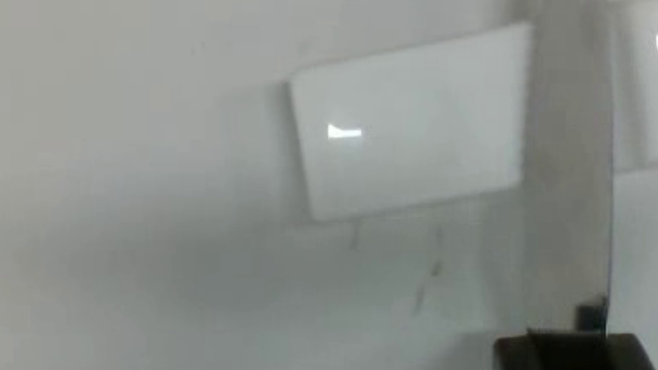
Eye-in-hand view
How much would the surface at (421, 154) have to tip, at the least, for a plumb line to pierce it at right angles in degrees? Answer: 1
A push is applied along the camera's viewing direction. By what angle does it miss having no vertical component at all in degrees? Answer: 75
